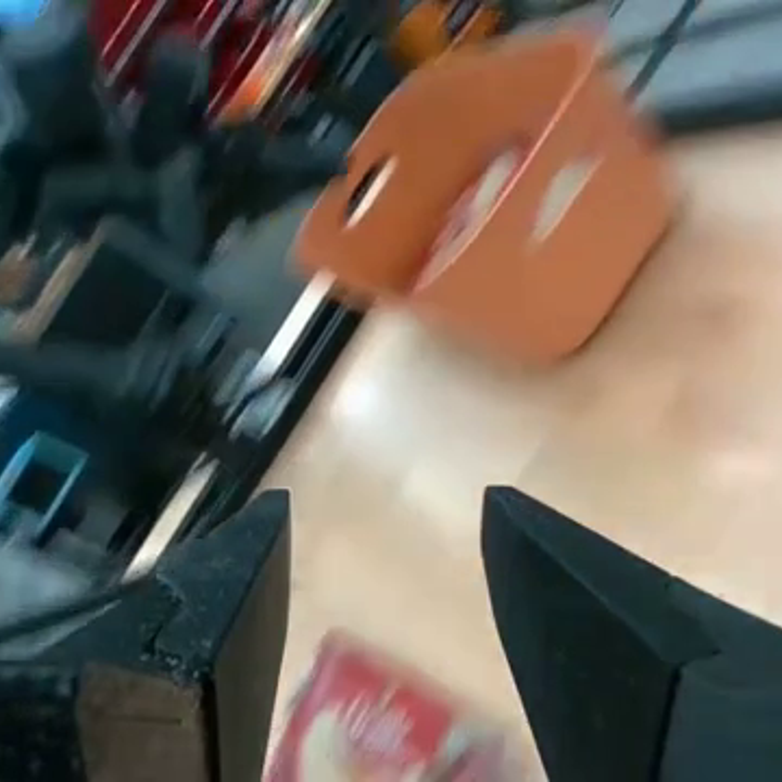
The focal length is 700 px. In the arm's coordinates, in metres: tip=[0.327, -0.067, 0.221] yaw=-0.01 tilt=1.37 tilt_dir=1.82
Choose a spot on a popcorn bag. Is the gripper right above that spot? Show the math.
Popcorn bag: pixel (379, 728)
Going straight down, the gripper lands: right of the image
Gap right in the image ≈ -0.224 m
Gap up in the image ≈ 0.109 m
Image right, in the arm's axes = (cos(yaw), sin(yaw)) = (cos(-0.01), sin(-0.01)) = (1.000, -0.010)
Image up, in the arm's axes = (-sin(yaw), cos(yaw)) = (0.010, 1.000)
Move = gap right · image right + gap up · image up = -0.224 · (1.000, -0.010) + 0.109 · (0.010, 1.000) = (-0.223, 0.111) m
Goal = tip + move = (0.327, -0.067) + (-0.223, 0.111) = (0.104, 0.044) m
Length of the move = √((-0.223)² + 0.111²) = 0.249 m
Lined up (within 0.02 m)? 0.249 ≥ 0.02, so no
